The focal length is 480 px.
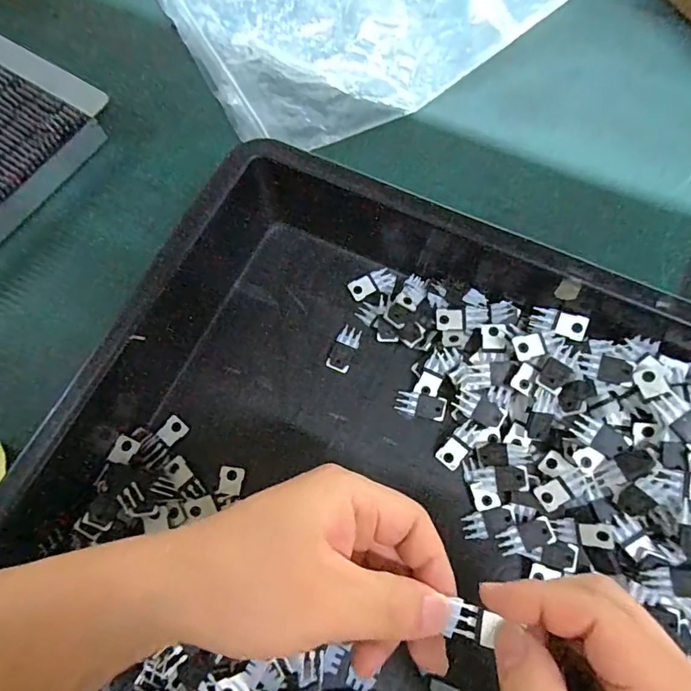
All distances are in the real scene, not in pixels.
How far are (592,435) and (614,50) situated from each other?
38.6 centimetres

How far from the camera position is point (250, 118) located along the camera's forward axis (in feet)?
1.363

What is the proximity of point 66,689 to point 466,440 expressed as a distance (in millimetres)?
238

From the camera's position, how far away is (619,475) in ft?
0.908

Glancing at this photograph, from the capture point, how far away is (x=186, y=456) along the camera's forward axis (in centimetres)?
31.8

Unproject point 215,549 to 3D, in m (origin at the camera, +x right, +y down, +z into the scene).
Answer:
(-0.051, 0.080, 0.190)

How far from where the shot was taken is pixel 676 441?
0.889ft

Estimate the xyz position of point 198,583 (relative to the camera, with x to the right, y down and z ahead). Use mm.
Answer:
(-56, 90, 183)

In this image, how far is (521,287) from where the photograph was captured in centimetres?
33.4

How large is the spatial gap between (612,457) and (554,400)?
4.5 centimetres

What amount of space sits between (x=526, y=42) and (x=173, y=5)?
347mm

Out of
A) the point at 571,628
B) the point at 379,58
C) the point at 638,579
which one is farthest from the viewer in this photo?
the point at 379,58

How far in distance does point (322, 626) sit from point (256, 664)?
0.127 metres

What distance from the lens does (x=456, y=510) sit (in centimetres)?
30.9

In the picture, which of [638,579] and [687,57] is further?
[687,57]

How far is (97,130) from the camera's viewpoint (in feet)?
1.371

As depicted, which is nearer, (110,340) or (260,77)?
(110,340)

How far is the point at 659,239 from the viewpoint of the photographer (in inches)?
15.11

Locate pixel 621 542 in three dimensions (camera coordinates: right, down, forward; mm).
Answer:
(159, 113, 278)

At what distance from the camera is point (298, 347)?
35.0 centimetres

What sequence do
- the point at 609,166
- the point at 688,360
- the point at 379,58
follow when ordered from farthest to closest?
the point at 379,58 > the point at 609,166 > the point at 688,360

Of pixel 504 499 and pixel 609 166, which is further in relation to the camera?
pixel 609 166

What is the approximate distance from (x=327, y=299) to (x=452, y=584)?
0.213 meters
